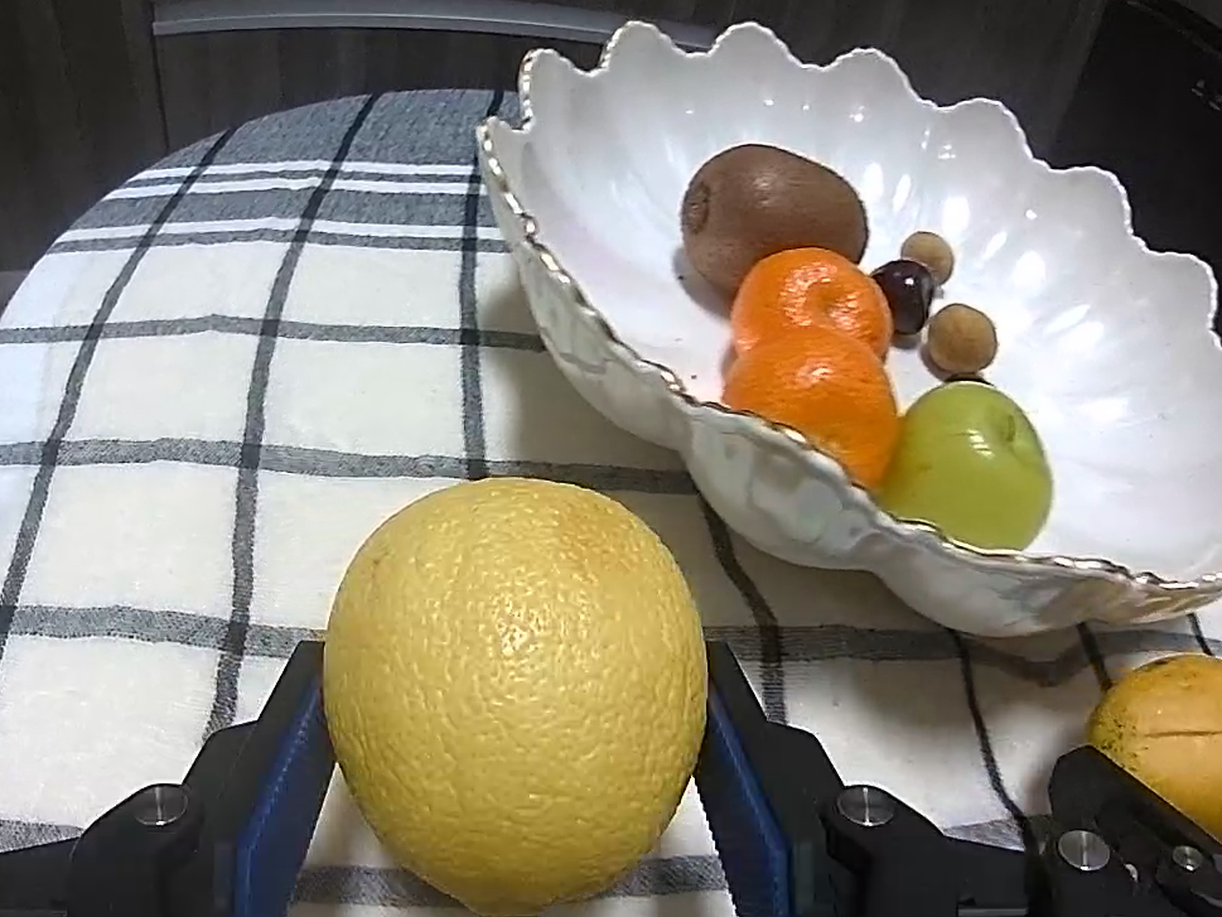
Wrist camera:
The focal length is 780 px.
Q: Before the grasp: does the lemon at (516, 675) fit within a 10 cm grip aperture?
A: yes
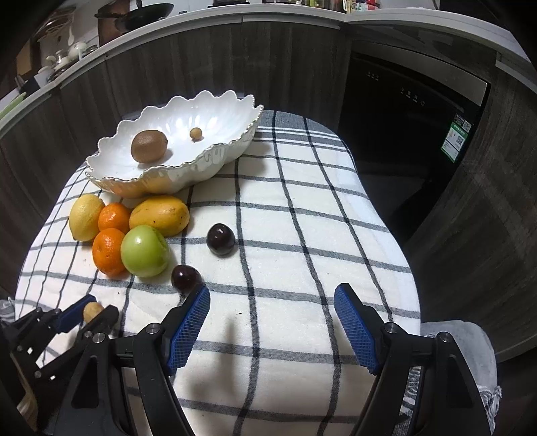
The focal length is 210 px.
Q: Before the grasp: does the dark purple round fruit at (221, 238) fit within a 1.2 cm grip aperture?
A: no
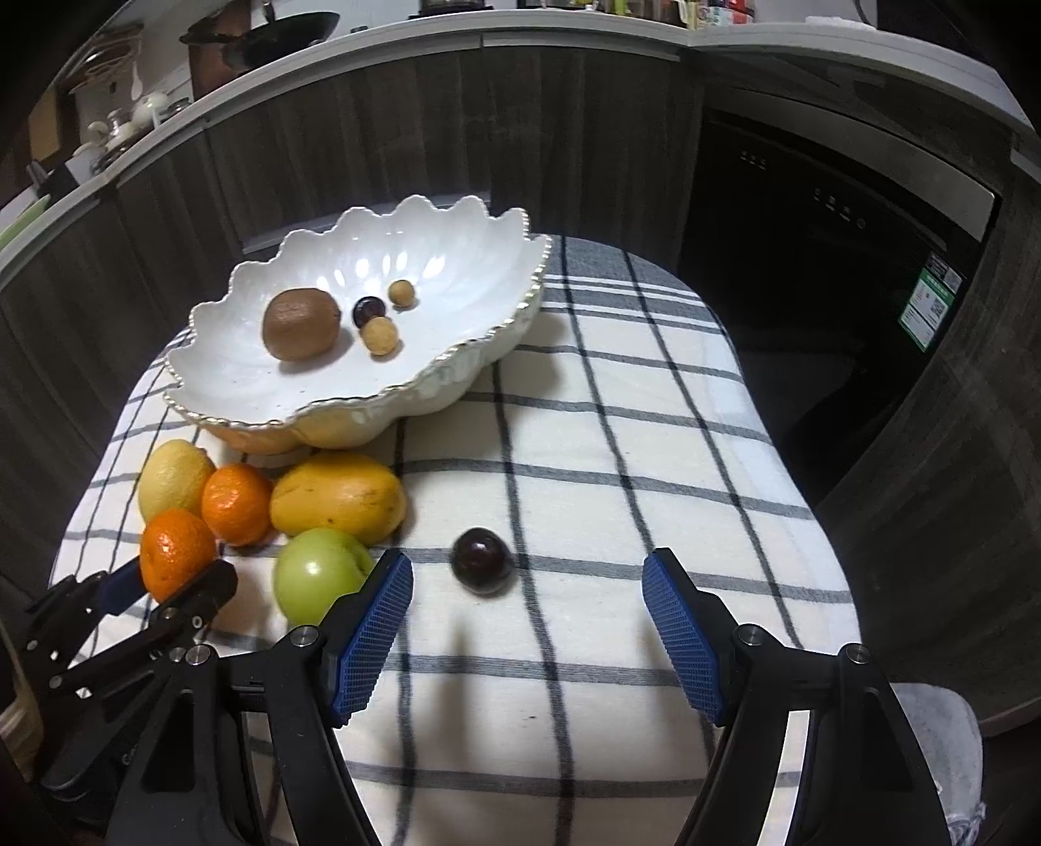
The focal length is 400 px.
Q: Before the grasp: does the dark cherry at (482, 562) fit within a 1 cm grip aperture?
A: no
